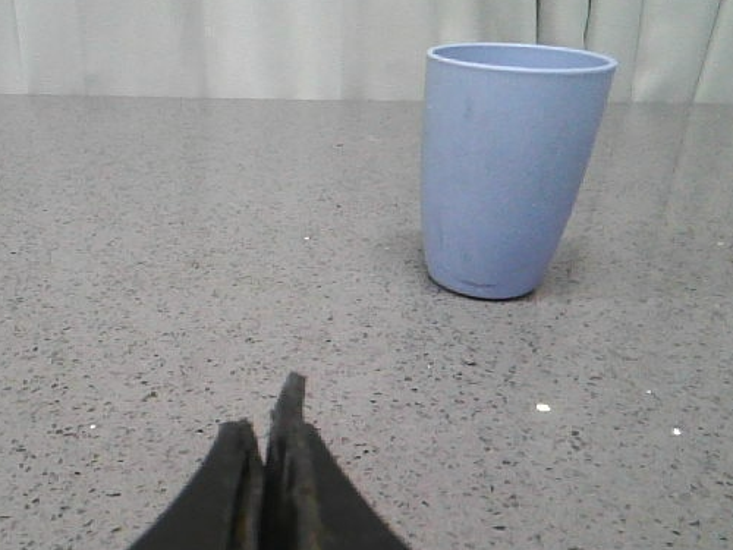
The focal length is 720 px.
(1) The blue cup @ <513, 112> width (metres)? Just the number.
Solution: 0.067
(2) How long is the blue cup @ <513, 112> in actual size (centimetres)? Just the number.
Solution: 12.0
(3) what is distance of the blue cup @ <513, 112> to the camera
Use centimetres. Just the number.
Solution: 28.6
